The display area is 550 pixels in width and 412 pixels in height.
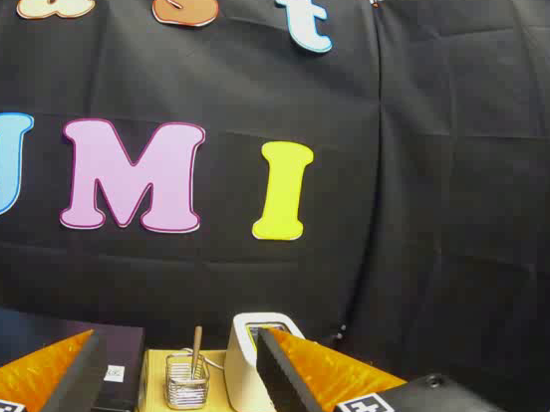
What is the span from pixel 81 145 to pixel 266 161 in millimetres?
489

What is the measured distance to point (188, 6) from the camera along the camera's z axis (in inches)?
30.01

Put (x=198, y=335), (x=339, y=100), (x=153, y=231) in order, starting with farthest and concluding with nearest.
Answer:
1. (x=339, y=100)
2. (x=153, y=231)
3. (x=198, y=335)

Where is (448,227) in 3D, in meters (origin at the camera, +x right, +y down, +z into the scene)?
(0.550, 0.077, 0.912)

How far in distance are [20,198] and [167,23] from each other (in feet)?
2.24

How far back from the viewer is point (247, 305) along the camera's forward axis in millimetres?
889

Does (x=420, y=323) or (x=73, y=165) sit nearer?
(x=73, y=165)

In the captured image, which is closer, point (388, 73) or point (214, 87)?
point (214, 87)

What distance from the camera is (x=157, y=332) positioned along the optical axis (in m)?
0.79

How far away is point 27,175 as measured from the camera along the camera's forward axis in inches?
24.55

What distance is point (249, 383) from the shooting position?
0.46m

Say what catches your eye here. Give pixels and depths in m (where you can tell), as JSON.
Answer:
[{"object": "small wire basket", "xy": [185, 385]}, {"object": "black toaster oven", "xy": [9, 348], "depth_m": 0.289}, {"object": "white appliance", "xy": [249, 363]}]

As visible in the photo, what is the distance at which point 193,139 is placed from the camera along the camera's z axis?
2.615 feet

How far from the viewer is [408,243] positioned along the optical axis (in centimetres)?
100.3

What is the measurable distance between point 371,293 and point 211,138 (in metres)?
0.78

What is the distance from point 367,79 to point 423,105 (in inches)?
8.83

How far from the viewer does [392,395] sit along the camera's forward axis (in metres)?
0.08

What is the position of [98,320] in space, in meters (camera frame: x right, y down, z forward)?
(-0.443, 0.358, 0.717)
